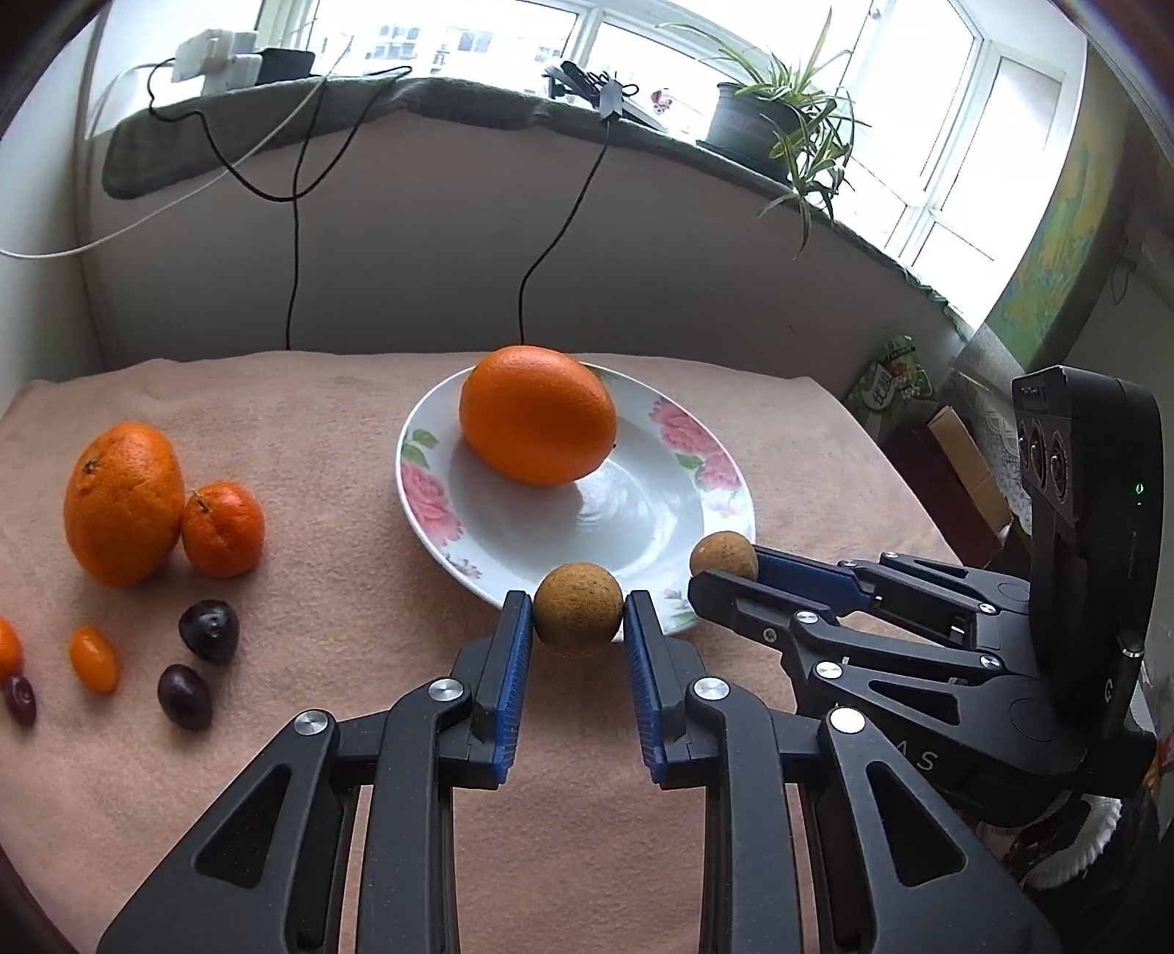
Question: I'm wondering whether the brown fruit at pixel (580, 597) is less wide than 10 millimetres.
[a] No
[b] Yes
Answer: [a] No

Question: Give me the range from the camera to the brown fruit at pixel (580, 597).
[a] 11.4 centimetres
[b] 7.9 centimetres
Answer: [a] 11.4 centimetres

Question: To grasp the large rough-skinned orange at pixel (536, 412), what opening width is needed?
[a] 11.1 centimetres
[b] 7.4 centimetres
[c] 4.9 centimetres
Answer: [b] 7.4 centimetres

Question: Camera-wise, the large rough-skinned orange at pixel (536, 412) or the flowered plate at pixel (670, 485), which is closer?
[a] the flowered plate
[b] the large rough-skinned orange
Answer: [b] the large rough-skinned orange

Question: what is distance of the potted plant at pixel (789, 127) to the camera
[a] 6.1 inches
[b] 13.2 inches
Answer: [b] 13.2 inches

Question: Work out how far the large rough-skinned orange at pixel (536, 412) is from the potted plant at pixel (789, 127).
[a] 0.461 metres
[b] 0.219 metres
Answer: [a] 0.461 metres

